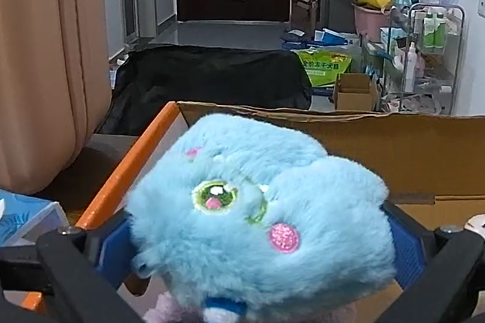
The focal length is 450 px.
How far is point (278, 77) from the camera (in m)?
1.032
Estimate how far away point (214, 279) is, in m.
0.108
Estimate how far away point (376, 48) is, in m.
2.261
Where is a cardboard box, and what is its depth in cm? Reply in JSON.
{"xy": [355, 91], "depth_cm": 210.1}
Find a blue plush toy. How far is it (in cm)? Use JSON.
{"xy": [256, 228], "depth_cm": 11.4}
